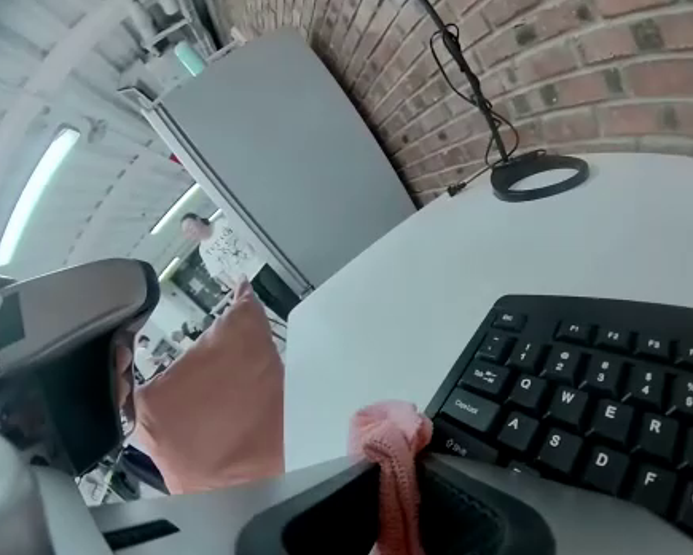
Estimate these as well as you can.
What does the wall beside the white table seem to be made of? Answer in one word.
Brick

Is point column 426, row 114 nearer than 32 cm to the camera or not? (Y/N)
N

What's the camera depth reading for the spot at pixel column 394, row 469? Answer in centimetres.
I'd say 7.7 cm.

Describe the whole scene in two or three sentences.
A gripper holds pink fabric at the edge of a white table, with a black keyboard on the right and a black stand with a ring-shaped base near a brick wall. Another dark gripper-like device is on the left next to more pink fabric. Behind them is a large grey panel and a room with bright ceiling lights and a person in a patterned white top.

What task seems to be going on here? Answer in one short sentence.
Pink fabric is being held and handled with grippers.

